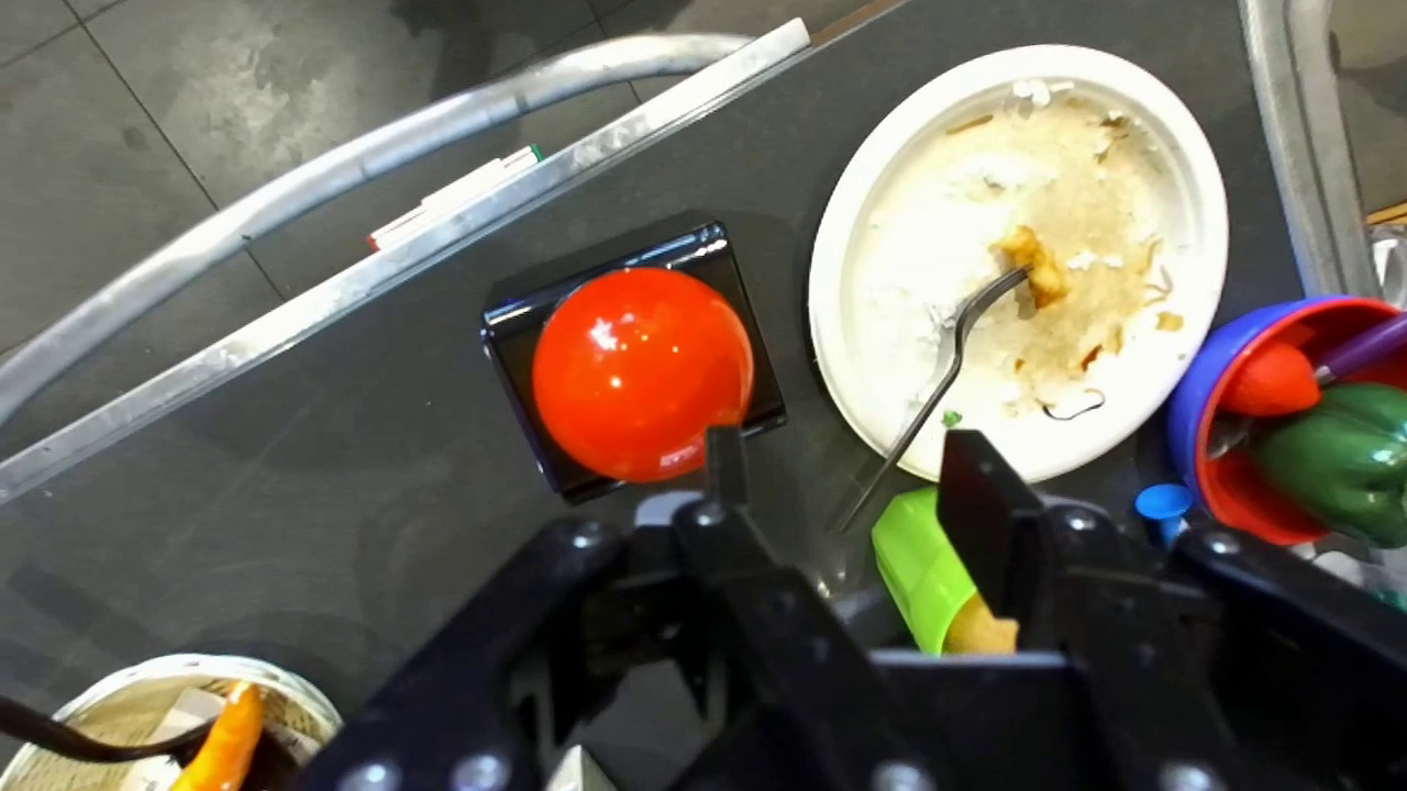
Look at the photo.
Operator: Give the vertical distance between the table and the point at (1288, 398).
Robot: 50 millimetres
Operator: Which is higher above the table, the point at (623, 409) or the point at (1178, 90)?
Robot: The point at (623, 409)
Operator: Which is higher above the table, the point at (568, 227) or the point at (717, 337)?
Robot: The point at (717, 337)
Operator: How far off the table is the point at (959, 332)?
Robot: 23 millimetres
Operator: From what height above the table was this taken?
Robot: 399 millimetres
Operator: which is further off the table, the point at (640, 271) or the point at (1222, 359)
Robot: The point at (640, 271)
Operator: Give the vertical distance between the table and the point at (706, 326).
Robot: 98 millimetres
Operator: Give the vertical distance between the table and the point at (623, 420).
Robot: 107 millimetres
